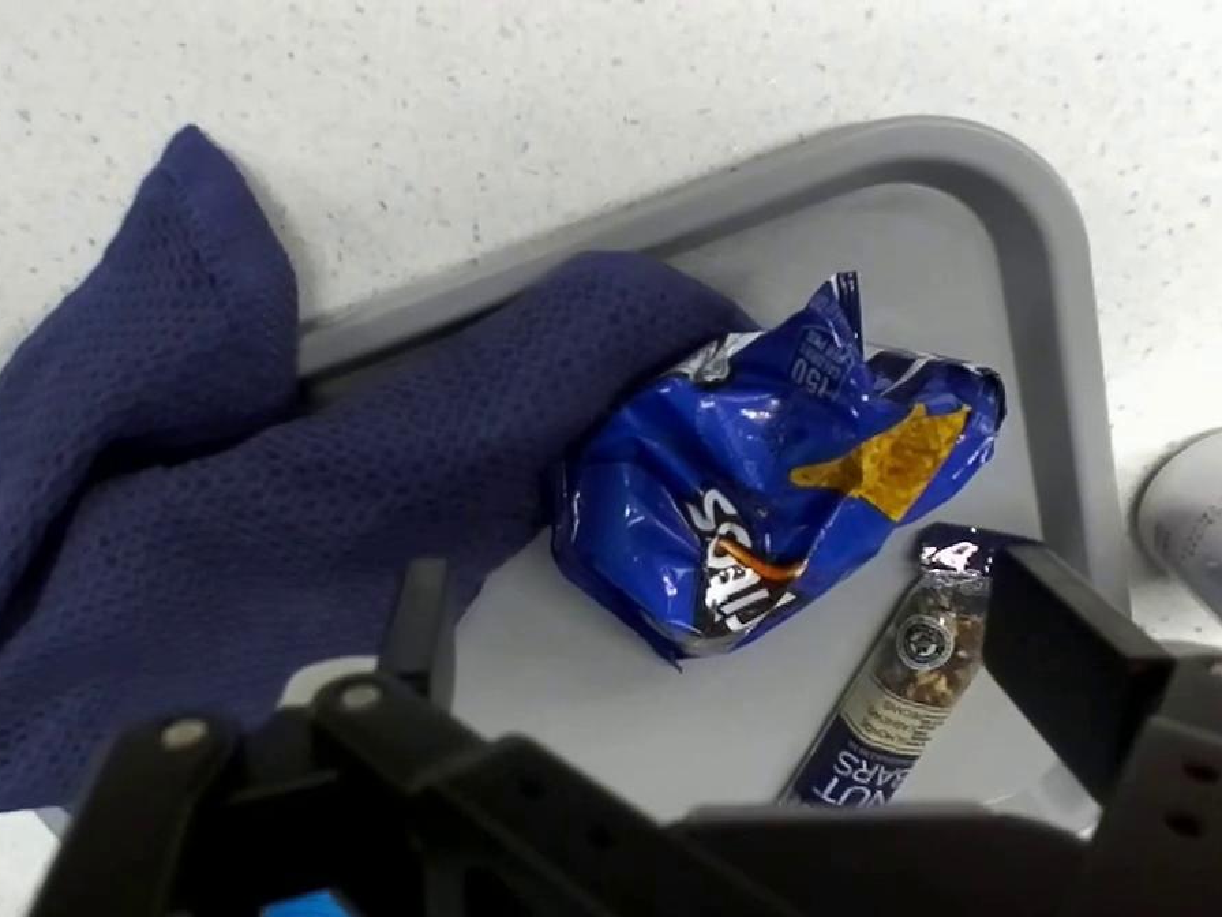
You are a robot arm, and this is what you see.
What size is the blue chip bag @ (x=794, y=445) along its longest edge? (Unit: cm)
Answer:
Around 11.4 cm, longest side.
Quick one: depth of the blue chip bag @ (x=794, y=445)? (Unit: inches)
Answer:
I'd say 10.4 in.
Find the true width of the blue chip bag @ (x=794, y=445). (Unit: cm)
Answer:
Around 8.1 cm, I'd say.
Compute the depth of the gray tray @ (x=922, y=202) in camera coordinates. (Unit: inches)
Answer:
Approximately 11.5 in.
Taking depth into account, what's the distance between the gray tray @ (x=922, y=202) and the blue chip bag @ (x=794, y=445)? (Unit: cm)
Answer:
Somewhere around 9.0 cm.
